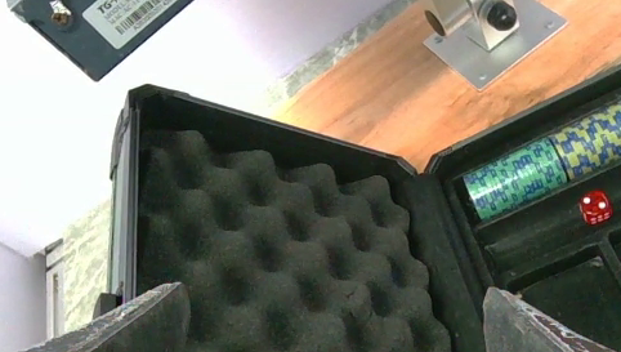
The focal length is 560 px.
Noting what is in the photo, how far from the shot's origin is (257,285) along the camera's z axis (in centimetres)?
30.8

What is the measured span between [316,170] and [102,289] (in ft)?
1.151

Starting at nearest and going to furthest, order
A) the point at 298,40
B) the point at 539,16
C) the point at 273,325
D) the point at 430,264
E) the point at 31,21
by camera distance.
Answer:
1. the point at 31,21
2. the point at 273,325
3. the point at 430,264
4. the point at 539,16
5. the point at 298,40

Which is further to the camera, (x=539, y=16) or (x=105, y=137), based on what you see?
(x=105, y=137)

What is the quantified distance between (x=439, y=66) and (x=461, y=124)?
7.9 centimetres

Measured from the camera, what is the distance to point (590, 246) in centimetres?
36.0

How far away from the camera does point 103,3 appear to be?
242 millimetres

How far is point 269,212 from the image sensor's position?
0.349m

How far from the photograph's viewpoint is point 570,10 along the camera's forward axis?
49.8 cm

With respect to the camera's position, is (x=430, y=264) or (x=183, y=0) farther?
(x=430, y=264)

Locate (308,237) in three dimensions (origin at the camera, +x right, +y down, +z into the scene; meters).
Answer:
(-0.001, 0.040, 0.355)

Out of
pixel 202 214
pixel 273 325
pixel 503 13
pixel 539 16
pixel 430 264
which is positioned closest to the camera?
pixel 273 325

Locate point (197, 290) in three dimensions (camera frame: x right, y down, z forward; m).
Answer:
(-0.057, 0.059, 0.287)

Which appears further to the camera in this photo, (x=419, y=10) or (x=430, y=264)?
(x=419, y=10)

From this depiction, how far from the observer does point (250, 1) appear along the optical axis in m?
0.614

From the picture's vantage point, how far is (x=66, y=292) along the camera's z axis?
657mm

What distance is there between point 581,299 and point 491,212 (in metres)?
0.088

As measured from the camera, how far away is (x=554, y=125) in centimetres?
41.4

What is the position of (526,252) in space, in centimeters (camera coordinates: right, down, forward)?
(15.8, 5.6, 39.2)

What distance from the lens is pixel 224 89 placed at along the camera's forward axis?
26.53 inches

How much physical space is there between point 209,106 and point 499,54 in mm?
282

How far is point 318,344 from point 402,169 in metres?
0.175

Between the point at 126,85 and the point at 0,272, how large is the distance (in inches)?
11.02
